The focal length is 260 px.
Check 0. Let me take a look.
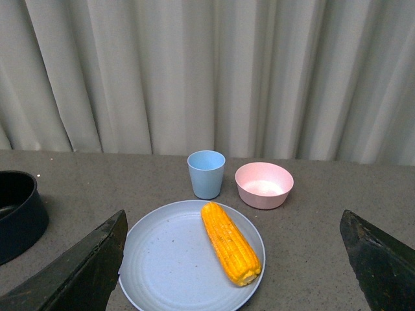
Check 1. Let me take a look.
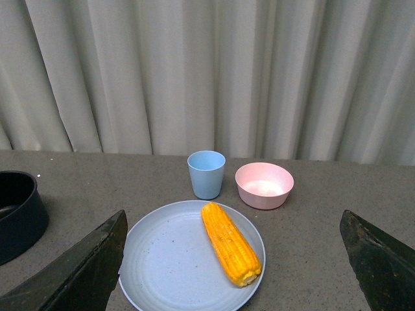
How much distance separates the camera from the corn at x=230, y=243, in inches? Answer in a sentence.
The corn at x=230, y=243 sits 15.1 inches from the camera.
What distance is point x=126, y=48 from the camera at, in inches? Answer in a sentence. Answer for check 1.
The depth at point x=126, y=48 is 22.2 inches.
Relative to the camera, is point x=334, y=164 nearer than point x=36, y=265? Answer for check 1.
nope
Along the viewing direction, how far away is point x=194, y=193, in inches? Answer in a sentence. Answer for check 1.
The image puts point x=194, y=193 at a depth of 22.3 inches.
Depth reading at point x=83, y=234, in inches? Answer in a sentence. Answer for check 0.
Point x=83, y=234 has a depth from the camera of 18.5 inches.
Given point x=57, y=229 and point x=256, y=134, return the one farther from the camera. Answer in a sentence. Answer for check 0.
Comparing point x=256, y=134 and point x=57, y=229, the more distant object is point x=256, y=134.
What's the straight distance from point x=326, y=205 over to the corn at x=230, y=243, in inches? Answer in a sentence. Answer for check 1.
The segment joining point x=326, y=205 and the corn at x=230, y=243 has a length of 10.2 inches.
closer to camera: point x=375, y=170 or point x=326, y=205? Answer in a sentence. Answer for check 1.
Depth-wise, of point x=375, y=170 and point x=326, y=205, the nearer is point x=326, y=205.
